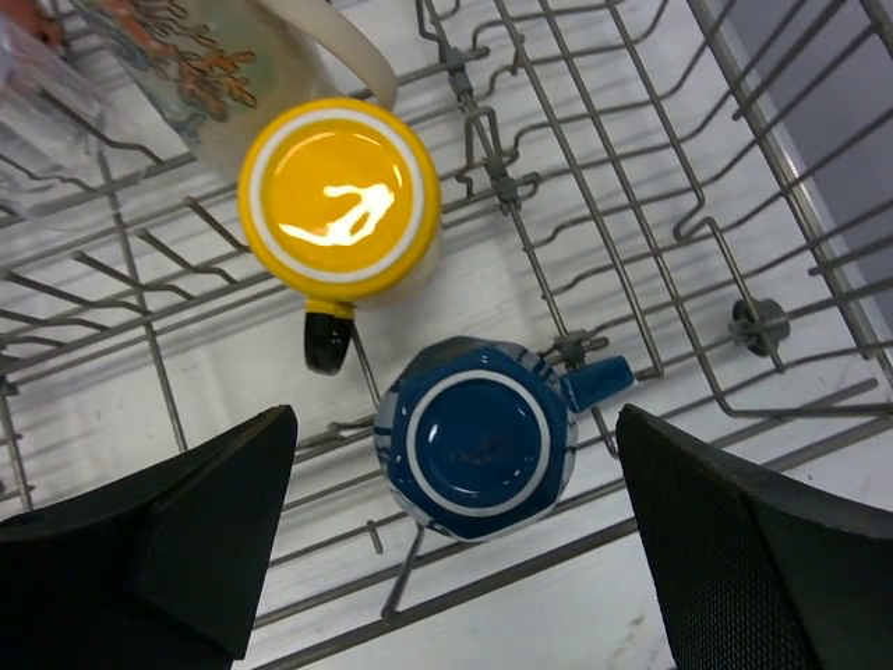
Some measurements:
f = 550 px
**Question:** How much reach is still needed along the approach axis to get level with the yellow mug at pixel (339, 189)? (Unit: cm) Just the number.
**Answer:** 10.5

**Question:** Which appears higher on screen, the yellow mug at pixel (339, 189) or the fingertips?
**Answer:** the yellow mug at pixel (339, 189)

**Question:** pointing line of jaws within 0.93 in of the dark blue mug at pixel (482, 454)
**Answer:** nope

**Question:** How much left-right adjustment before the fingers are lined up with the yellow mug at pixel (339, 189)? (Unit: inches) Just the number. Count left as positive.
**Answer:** +1.8

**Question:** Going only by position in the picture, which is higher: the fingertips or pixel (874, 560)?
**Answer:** the fingertips

